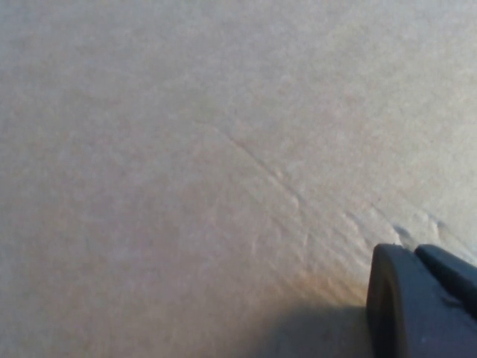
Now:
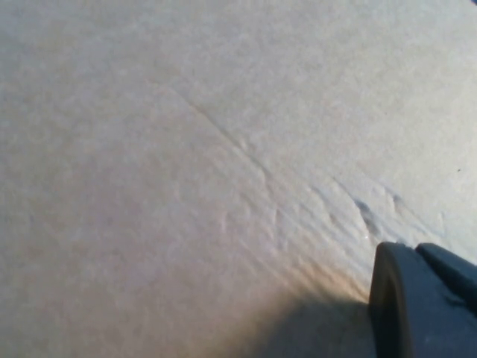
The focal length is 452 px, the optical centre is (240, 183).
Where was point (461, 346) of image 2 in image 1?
on the gripper
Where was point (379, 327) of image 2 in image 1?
on the gripper
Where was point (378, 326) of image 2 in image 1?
on the gripper
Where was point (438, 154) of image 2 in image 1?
out of view
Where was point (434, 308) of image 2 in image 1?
on the gripper
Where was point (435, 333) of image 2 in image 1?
on the gripper
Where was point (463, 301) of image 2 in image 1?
on the gripper
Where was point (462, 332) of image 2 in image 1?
on the gripper
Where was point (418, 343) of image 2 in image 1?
on the gripper
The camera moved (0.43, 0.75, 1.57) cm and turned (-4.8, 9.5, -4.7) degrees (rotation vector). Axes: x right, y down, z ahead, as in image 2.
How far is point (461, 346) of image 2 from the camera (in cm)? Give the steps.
In image 1: it moves with the camera, so can't triangulate
Depth by eye ≈ 7.1 cm
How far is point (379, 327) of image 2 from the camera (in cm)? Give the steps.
In image 1: it moves with the camera, so can't triangulate
Depth by eye ≈ 10.7 cm
